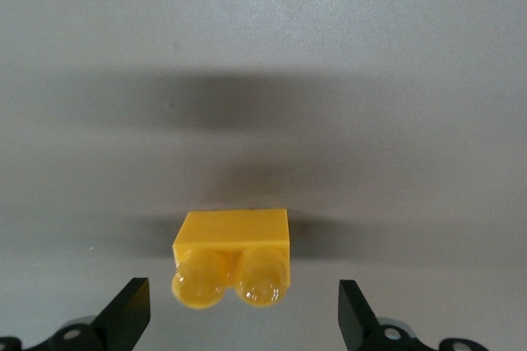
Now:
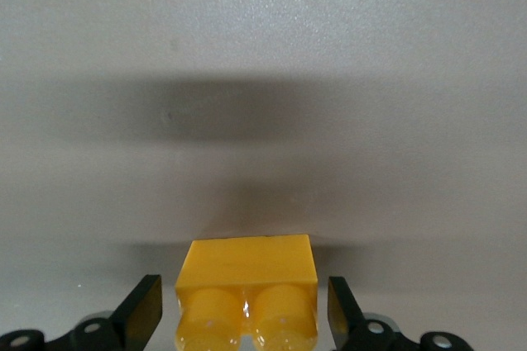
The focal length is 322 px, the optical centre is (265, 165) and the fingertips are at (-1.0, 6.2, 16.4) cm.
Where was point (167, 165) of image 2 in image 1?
[168, 147]
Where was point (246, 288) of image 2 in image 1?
[231, 248]
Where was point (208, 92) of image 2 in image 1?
[204, 86]
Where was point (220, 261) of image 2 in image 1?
[211, 228]
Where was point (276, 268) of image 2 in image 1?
[257, 234]
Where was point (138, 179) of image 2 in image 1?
[143, 158]
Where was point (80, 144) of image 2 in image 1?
[94, 128]
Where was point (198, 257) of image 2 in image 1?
[193, 224]
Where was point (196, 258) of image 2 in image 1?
[191, 225]
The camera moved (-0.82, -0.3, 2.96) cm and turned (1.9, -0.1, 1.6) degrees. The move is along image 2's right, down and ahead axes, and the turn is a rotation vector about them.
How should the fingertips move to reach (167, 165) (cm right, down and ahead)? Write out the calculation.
In image 1: (168, 147)
Lens distortion: small
Without the rotation = (168, 147) rotated by (-1.9, 0.1, -1.6) degrees = (168, 160)
Shift in y = 160 - 165 = -5 px, too small to triangulate
Depth ≈ 15.8 cm
Right of the camera = (x - centre x) * depth / focal length = (167 - 265) * 15.8 / 322 = -4.8 cm
Down from the camera = (y - centre y) * depth / focal length = (165 - 165) * 15.8 / 322 = 0.0 cm
Offset = (right, down, depth) - fingertips = (-4.8, 0.0, 15.8) - (-1.0, 6.2, 16.4) = (-3.8, -6.2, -0.6) cm
Between the fingers? no
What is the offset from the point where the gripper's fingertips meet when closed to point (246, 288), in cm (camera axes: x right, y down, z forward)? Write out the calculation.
In image 1: (231, 248)
Lens distortion: small
Without the rotation = (231, 248) rotated by (-1.9, 0.1, -1.6) degrees = (234, 260)
Shift in y = 260 - 288 = -28 px
Pixels from centre = 260 - 165 = 95 px
Depth = (focal length * move down - pixels from centre * move ahead) / shift = (322 * (-0.3) - 95 * 2.96) / (-28) = (-96.6 - 281.2) / (-28) = -377.8 / (-28) = 13.5 cm
Right of the camera = (x - centre x) * depth / focal length = (246 - 265) * 13.5 / 322 = -0.8 cm
Down from the camera = (y - centre y) * depth / focal length = (288 - 165) * 13.5 / 322 = 5.2 cm
Offset = (right, down, depth) - fingertips = (-0.8, 5.2, 13.5) - (-1.0, 6.2, 16.4) = (0.2, -1.0, -2.9) cm
Between the fingers? maybe
